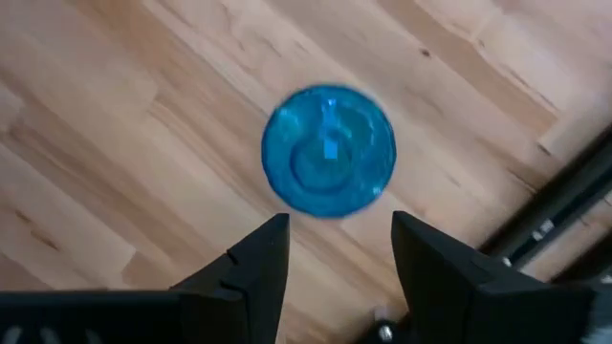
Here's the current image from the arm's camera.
> How much distance separates the camera from the spot at pixel (572, 182) in millimeters?
I'd estimate 192 mm.
> How much distance separates the camera from the spot at pixel (91, 281) in millimeters?
I'd estimate 276 mm.
> How much distance separates the camera from the spot at pixel (361, 95) in millimeters?
I'd estimate 214 mm.
> How much distance separates the camera from the spot at pixel (316, 307) in millimeters?
I'd estimate 253 mm.
